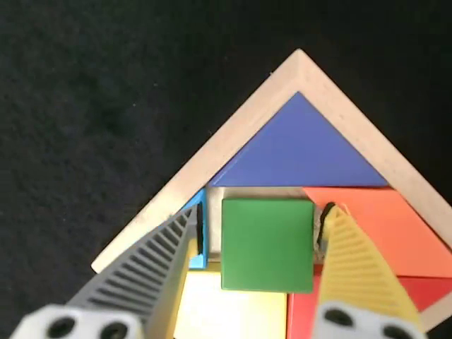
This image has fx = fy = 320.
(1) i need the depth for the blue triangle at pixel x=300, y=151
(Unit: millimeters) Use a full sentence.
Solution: The distance from the camera to the blue triangle at pixel x=300, y=151 is 122 millimeters.
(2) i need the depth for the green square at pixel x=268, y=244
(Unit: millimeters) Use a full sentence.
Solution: The distance from the camera to the green square at pixel x=268, y=244 is 128 millimeters.
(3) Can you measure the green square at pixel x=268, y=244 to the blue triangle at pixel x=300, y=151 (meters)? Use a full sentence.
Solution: In the real scene, the green square at pixel x=268, y=244 and the blue triangle at pixel x=300, y=151 are separated by 0.039 meters, point to point.
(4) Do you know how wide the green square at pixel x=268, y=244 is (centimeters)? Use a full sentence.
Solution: The physical width of the green square at pixel x=268, y=244 comes out to 3.6 centimeters.
